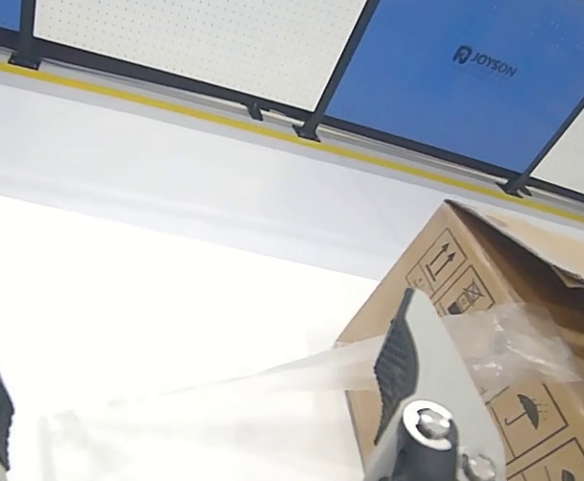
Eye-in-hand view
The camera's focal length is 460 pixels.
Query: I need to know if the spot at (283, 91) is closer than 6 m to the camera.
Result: yes
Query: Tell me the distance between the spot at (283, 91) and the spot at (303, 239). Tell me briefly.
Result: Somewhere around 1.03 m.
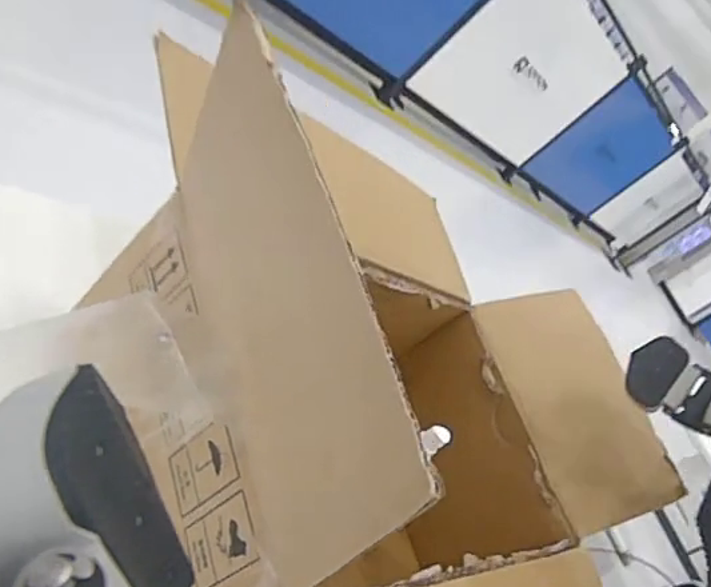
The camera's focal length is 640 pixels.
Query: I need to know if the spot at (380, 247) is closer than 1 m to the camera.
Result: yes
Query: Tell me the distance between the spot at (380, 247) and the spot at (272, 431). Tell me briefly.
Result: Somewhere around 0.27 m.
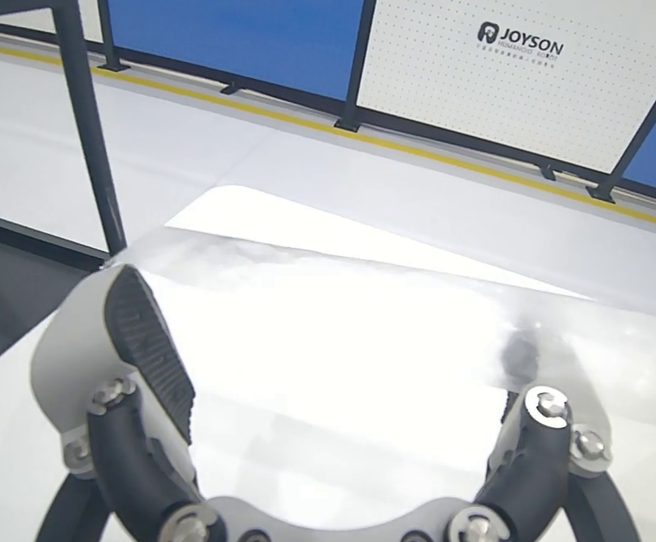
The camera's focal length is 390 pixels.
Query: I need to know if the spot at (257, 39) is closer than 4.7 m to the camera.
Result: yes
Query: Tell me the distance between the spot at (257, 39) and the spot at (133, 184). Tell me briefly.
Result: Somewhere around 1.13 m.
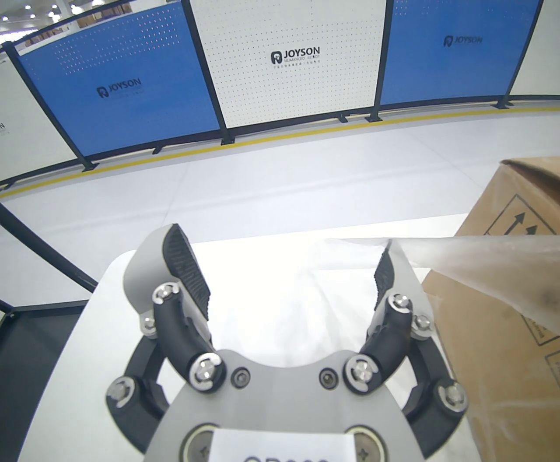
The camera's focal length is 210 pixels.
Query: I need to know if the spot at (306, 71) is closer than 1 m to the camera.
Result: no
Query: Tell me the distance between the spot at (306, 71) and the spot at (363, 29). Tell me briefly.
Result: Somewhere around 0.54 m.
